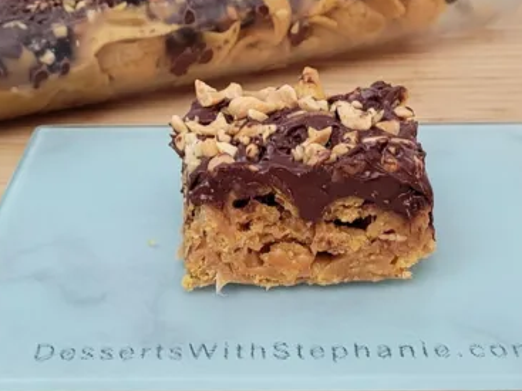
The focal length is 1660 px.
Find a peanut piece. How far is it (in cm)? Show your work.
Position in the image: (215, 94)
Edge pixels: (195, 94), (241, 93)
Apparent span = sqrt((241 - 195)**2 + (94 - 93)**2) = 46 px
Physical span ~ 1.0 cm
Distance from the camera = focal length * physical span / apparent span = 1660 * 1.0 / 46 = 36.1 cm
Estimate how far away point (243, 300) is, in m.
0.338
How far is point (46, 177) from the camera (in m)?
0.383
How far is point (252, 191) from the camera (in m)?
0.340
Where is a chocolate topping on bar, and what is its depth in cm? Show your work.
Position in the image: (302, 148)
Edge pixels: (174, 142), (424, 154)
Apparent span = sqrt((424 - 174)**2 + (154 - 142)**2) = 250 px
Physical span ~ 5.2 cm
Distance from the camera = focal length * physical span / apparent span = 1660 * 5.2 / 250 = 34.5 cm
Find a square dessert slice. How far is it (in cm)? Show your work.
Position in the image: (302, 185)
Edge pixels: (182, 182), (430, 188)
Apparent span = sqrt((430 - 182)**2 + (188 - 182)**2) = 248 px
Physical span ~ 5.1 cm
Distance from the camera = focal length * physical span / apparent span = 1660 * 5.1 / 248 = 34.1 cm
